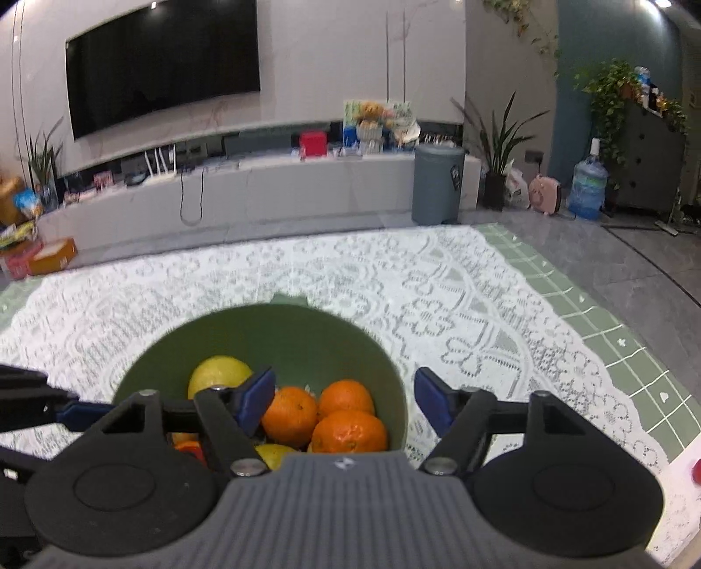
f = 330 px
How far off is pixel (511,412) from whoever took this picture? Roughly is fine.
~9 cm
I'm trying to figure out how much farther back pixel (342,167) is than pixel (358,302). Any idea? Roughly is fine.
~118 cm
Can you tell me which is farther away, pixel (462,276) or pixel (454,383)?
Pixel (462,276)
